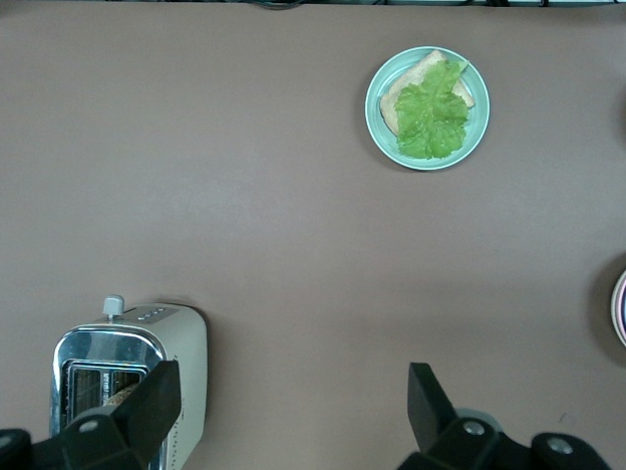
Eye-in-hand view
For the surface at (47,219) and the surface at (153,318), how much farther from the camera is the first?
[A] 59 mm [B] 128 mm [C] 87 mm
=> [B]
How much distance separates the camera from the surface at (575,254)?
[A] 377 mm [B] 635 mm
=> [B]
How far into the scene is the surface at (605,205), counting from the camera?
[A] 632 mm [B] 308 mm [C] 215 mm [D] 441 mm
=> [A]
Judge whether the surface at (487,457) lies more than 40 mm away from the camera.
[A] No [B] Yes
=> [B]
Can you tell if the surface at (221,310) is more than 1000 mm away from the camera?
[A] No [B] Yes
=> [A]
How far is it from the surface at (575,254) over to the surface at (605,205)?
[A] 159 mm [B] 265 mm [C] 95 mm
=> [C]
What's the distance from my viewpoint to the surface at (127,13)?
[A] 5330 mm [B] 2679 mm [C] 1347 mm [D] 677 mm
=> [D]
Tell me how far it is between the surface at (153,318) and the surface at (47,219).
[A] 177 mm [B] 309 mm
=> [B]
